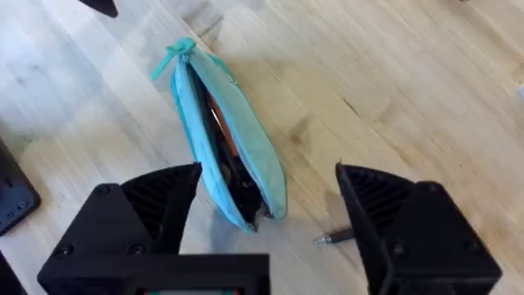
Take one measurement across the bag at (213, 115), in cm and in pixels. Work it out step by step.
Physical size ≈ 20.1 cm
Edge pixels: (177, 41), (260, 209)
Size in pixels = √((260 - 177)² + (209 - 41)²) = 187 px
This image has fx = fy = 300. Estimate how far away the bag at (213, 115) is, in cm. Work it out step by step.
Distance = focal length · physical size / size in pixels = 300 · 20.1 / 187 = 32.2 cm
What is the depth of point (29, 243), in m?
0.366
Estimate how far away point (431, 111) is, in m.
0.392
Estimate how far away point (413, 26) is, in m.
0.416
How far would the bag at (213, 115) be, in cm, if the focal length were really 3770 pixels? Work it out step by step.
Distance = focal length · physical size / size in pixels = 3770 · 20.1 / 187 = 405.2 cm
